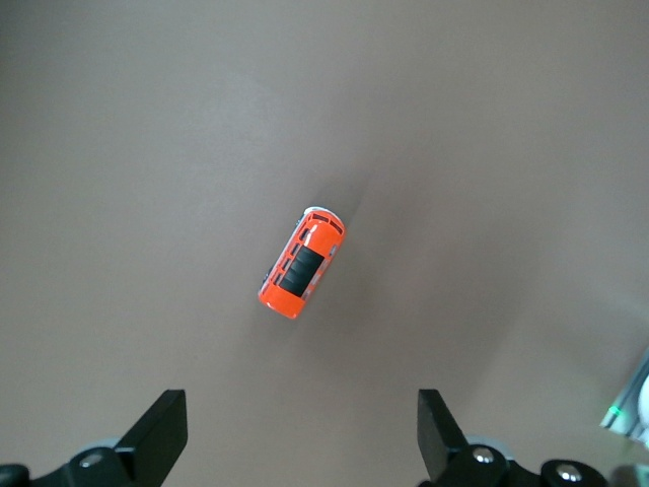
Question: Distance of the bus at (300,264) from the lens?
Answer: About 41.1 cm

Question: depth check: the point at (571,400) vs the point at (286,90), which is farther
Answer: The point at (571,400)

Question: How long would a straight line from the bus at (300,264) to the point at (401,315) be?
Answer: About 15.7 cm

Question: Give me the direct distance from the point at (628,320) to the point at (0,279).
Answer: About 76.8 cm

Question: Estimate the distance between the camera and the point at (401,315).
Answer: About 48.9 cm

Question: What's nearer the camera in this picture, the point at (0,279) or the point at (628,320)?
Answer: The point at (0,279)

Question: What depth does the camera see the point at (567,90) at?
Answer: About 46.3 cm

Question: How far does the point at (142,463) lie from the point of view of this shot?
Answer: About 11.6 cm

